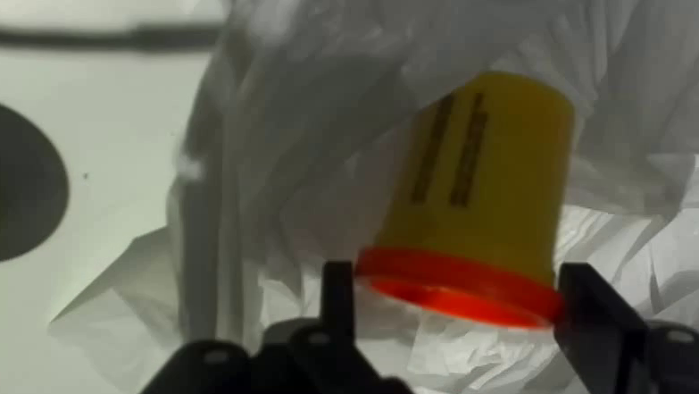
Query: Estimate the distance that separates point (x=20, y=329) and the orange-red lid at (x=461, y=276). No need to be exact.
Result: The distance is about 6 inches.
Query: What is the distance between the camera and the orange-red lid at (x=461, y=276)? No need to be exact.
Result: The depth is 6 inches.
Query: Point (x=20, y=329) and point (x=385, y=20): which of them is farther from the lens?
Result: Point (x=20, y=329) is further away.
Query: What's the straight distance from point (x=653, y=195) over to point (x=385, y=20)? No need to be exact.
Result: Close to 4 inches.
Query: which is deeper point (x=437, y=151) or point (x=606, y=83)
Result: My answer is point (x=606, y=83).
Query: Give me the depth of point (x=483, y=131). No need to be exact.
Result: Estimated at 7 inches.
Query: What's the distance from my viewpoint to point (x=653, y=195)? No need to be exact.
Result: The camera is 8 inches from point (x=653, y=195).
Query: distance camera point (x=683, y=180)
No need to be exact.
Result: That's 8 inches.
